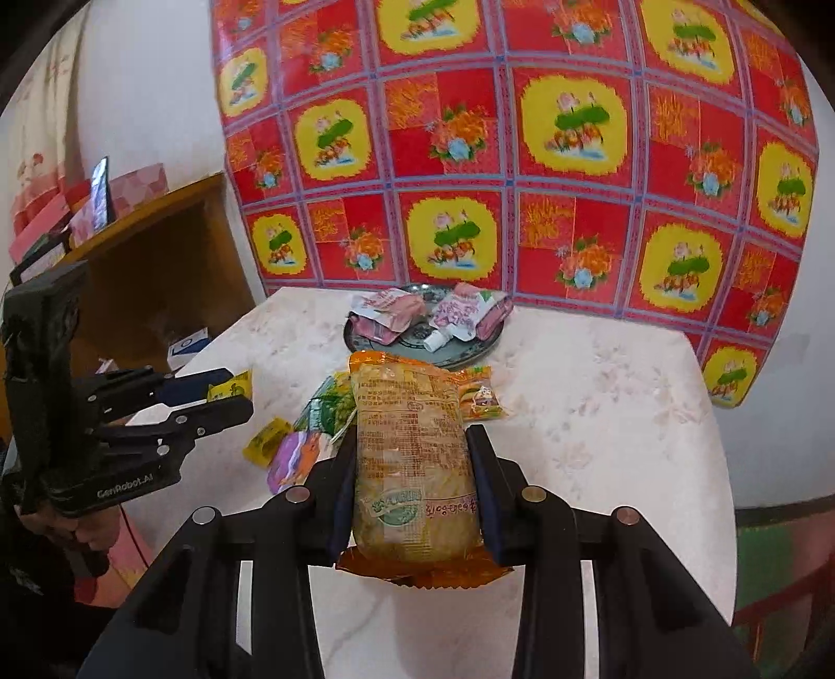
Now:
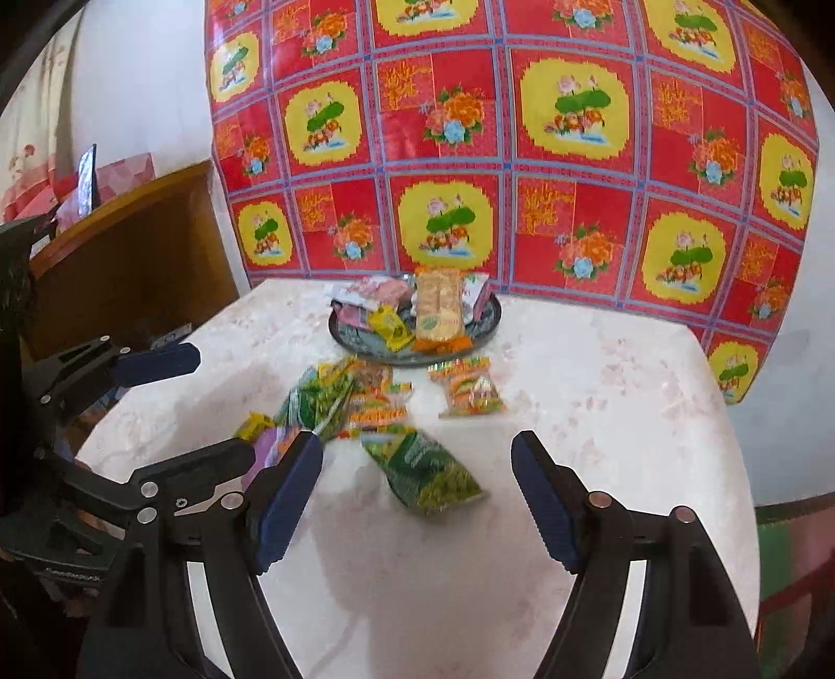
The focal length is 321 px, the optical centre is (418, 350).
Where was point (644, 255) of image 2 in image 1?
[642, 266]
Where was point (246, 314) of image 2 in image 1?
[263, 322]
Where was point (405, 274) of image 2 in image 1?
[414, 285]
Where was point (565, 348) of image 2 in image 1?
[564, 356]
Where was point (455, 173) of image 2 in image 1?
[460, 189]
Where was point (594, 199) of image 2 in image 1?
[593, 213]
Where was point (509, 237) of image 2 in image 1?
[512, 250]
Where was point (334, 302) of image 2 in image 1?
[351, 314]
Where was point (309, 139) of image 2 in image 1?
[319, 155]
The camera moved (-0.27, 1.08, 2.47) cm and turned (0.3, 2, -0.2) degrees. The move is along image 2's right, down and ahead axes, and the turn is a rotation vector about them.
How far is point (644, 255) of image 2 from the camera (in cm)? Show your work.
Same point in image 1: (642, 266)
Lens distortion: too large to triangulate
Depth by eye ≈ 28.4 cm
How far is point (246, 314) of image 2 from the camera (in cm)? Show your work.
Same point in image 1: (263, 322)
Lens distortion: too large to triangulate
Depth by eye ≈ 38.9 cm
